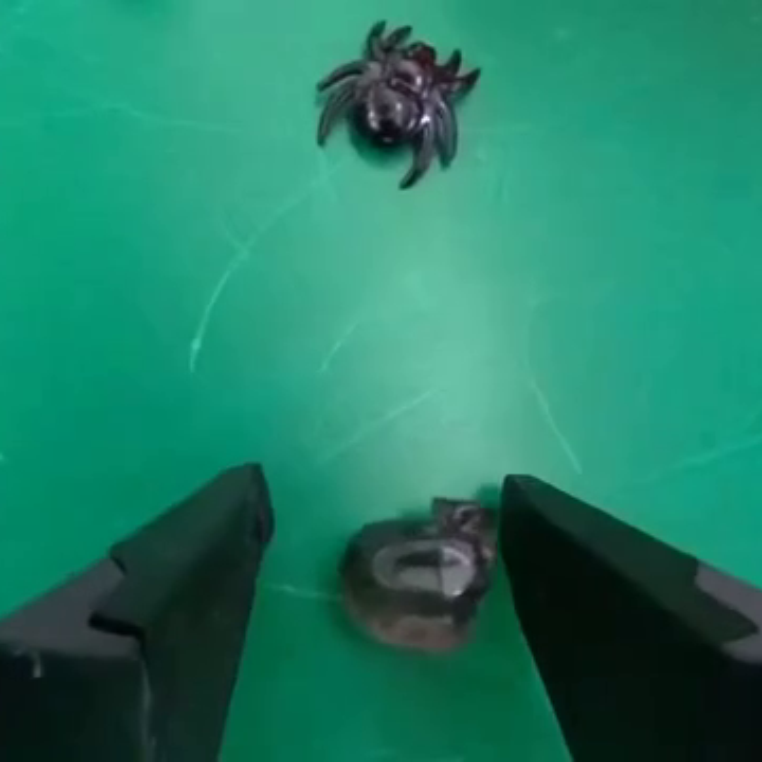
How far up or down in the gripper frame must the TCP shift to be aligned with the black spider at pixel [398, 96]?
up by 61 mm
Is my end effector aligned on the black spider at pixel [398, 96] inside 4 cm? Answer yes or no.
no
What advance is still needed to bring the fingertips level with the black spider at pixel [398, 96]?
34 mm
